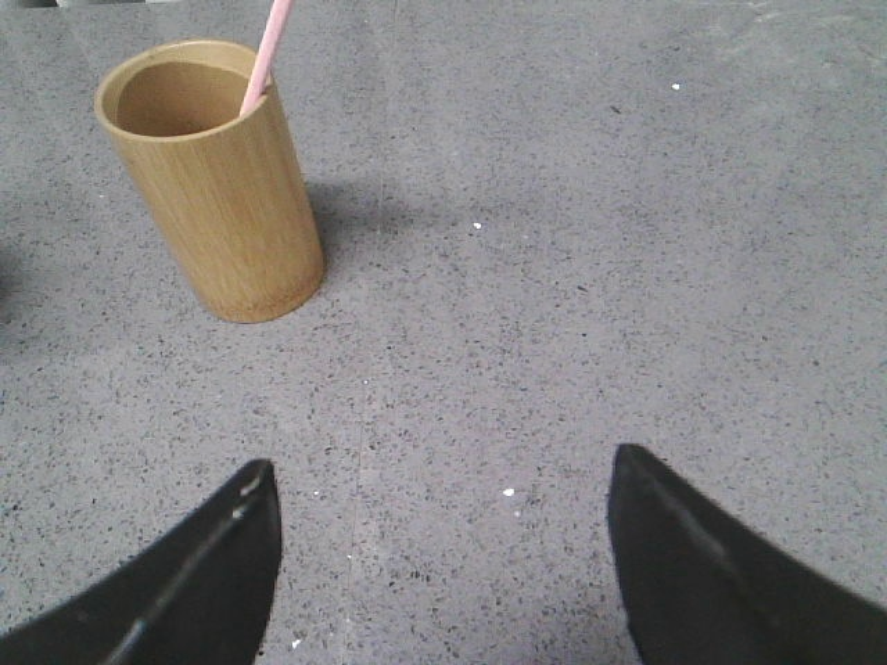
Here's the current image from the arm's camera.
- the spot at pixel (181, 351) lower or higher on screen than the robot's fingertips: higher
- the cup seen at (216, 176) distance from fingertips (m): 0.233
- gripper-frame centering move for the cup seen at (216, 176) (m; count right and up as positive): [-0.103, 0.022]
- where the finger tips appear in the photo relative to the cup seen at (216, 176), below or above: below
